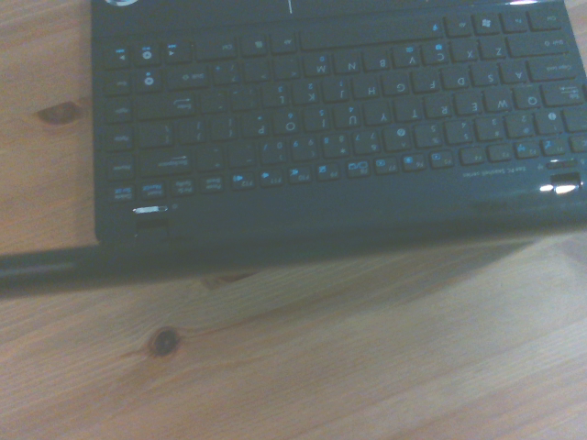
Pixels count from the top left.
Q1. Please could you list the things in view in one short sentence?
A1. There is a dark laptop with a keyboard on a wooden surface.

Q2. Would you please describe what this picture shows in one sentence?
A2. A dark, open laptop, seen upside down from above, rests on a light wooden surface with visible knots.

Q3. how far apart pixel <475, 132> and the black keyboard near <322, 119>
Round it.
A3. Around 0.09 m.

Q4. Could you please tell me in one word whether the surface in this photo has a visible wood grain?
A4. Yes

